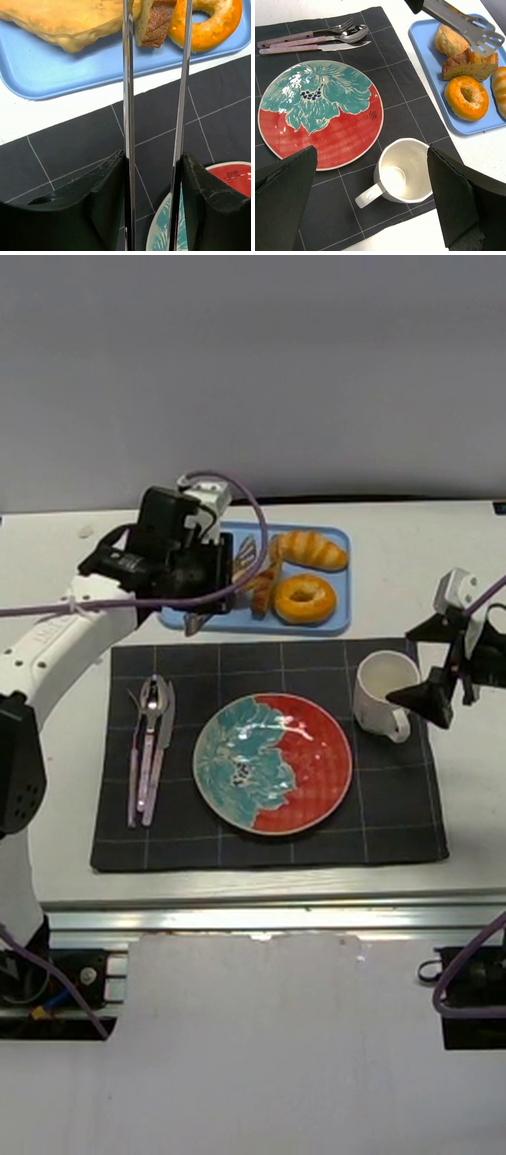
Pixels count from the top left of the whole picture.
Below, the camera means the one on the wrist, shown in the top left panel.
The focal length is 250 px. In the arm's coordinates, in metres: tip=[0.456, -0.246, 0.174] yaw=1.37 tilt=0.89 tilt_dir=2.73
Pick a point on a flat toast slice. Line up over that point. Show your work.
Flat toast slice: at (55, 5)
Going straight down, the gripper lands at: (129, 141)
Error right in the image ≈ -0.073 m
Error up in the image ≈ 0.131 m
Image right, in the arm's axes = (cos(yaw), sin(yaw)) = (cos(1.37), sin(1.37)) = (0.199, 0.980)
Image up, in the arm's axes = (-sin(yaw), cos(yaw)) = (-0.980, 0.199)
Move = error right * image right + error up * image up = -0.073 * (0.199, 0.980) + 0.131 * (-0.980, 0.199) = (-0.143, -0.045) m
New position = tip + move = (0.456, -0.246) + (-0.143, -0.045) = (0.313, -0.291) m
Distance to move = sqrt((-0.143)^2 + (-0.045)^2) = 0.150 m
Lined up before moving (within 0.02 m)? 0.150 >= 0.02, so no
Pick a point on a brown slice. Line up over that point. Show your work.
Brown slice: at (155, 23)
Going straight down, the gripper lands at: (129, 141)
Error right in the image ≈ 0.018 m
Error up in the image ≈ 0.115 m
Image right, in the arm's axes = (cos(yaw), sin(yaw)) = (cos(1.37), sin(1.37)) = (0.199, 0.980)
Image up, in the arm's axes = (-sin(yaw), cos(yaw)) = (-0.980, 0.199)
Move = error right * image right + error up * image up = 0.018 * (0.199, 0.980) + 0.115 * (-0.980, 0.199) = (-0.109, 0.041) m
New position = tip + move = (0.456, -0.246) + (-0.109, 0.041) = (0.347, -0.205) m
Distance to move = sqrt((-0.109)^2 + 0.041^2) = 0.116 m
Lined up before moving (within 0.02 m)? 0.116 >= 0.02, so no
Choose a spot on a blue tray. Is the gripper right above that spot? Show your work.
Blue tray: at (36, 70)
Going straight down, the gripper lands at: (129, 141)
Error right in the image ≈ -0.102 m
Error up in the image ≈ 0.079 m
Image right, in the arm's axes = (cos(yaw), sin(yaw)) = (cos(1.37), sin(1.37)) = (0.199, 0.980)
Image up, in the arm's axes = (-sin(yaw), cos(yaw)) = (-0.980, 0.199)
Move = error right * image right + error up * image up = -0.102 * (0.199, 0.980) + 0.079 * (-0.980, 0.199) = (-0.098, -0.084) m
New position = tip + move = (0.456, -0.246) + (-0.098, -0.084) = (0.358, -0.330) m
Distance to move = sqrt((-0.098)^2 + (-0.084)^2) = 0.129 m
Lined up (within 0.02 m)? 0.129 >= 0.02, so no
